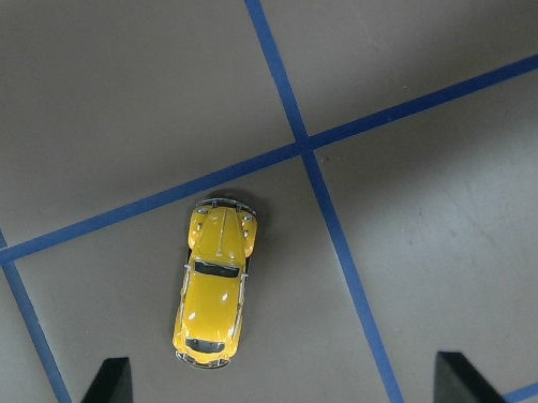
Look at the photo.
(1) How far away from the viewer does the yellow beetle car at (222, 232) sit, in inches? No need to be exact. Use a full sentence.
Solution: Measured from the camera, the yellow beetle car at (222, 232) is 13 inches away.
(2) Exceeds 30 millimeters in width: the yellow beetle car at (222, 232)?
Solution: Yes.
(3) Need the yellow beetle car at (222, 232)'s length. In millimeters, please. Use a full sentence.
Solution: The maximum extent of the yellow beetle car at (222, 232) is roughly 120 millimeters.
